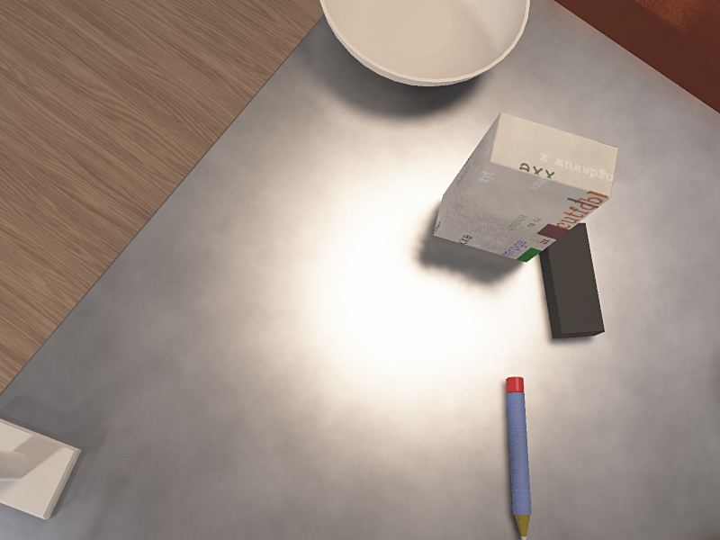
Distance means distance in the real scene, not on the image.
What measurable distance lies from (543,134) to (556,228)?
0.091m

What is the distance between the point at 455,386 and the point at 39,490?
32.7 centimetres

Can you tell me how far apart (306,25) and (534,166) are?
1.227 metres

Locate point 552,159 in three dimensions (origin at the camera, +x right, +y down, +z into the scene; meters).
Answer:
(0.130, -0.075, 0.515)

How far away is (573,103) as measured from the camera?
0.718 m

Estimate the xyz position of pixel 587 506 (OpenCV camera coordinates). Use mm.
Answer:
(185, 192, 618)

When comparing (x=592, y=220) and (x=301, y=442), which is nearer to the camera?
(x=301, y=442)

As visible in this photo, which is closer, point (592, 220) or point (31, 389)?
point (31, 389)

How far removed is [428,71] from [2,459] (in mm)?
468

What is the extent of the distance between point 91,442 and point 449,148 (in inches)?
15.32

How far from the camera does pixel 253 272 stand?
0.629m

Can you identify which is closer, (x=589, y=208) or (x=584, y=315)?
(x=589, y=208)

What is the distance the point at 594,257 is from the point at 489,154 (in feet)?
0.697

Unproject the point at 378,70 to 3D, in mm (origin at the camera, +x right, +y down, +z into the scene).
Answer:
(15, -167, 637)

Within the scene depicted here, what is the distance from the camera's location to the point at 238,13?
5.283 ft

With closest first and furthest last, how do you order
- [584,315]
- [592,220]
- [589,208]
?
[589,208], [584,315], [592,220]

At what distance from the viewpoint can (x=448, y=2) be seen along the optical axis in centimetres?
72.1

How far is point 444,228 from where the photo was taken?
25.15 inches

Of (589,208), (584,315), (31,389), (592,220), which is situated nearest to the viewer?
(589,208)

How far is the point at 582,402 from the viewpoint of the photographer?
64.1 centimetres

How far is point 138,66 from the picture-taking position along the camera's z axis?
1545 mm

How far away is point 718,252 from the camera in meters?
0.698

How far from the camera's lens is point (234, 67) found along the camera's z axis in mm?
1576
